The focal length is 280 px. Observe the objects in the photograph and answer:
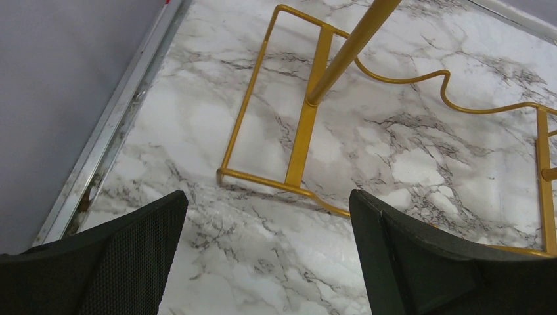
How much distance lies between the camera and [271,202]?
0.244m

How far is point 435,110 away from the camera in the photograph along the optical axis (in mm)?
311

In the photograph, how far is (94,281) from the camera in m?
0.075

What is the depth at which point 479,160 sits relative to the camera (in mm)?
307

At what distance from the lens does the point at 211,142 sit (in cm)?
24.6

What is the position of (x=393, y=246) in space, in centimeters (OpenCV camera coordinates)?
(3.8, 2.9, 9.5)

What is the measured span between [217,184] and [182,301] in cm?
9.2

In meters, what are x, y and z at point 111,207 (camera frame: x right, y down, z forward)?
(-0.130, 0.035, 0.216)

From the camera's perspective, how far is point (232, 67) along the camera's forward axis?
0.886 ft

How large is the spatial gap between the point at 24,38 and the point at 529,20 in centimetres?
56.0

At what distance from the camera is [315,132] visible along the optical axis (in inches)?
10.68

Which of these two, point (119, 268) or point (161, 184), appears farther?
point (161, 184)

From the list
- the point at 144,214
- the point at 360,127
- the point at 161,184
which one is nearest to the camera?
the point at 144,214

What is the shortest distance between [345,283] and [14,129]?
0.263m

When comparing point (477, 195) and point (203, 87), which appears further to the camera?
point (477, 195)

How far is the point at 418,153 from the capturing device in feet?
0.954

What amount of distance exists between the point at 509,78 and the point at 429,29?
0.119 metres
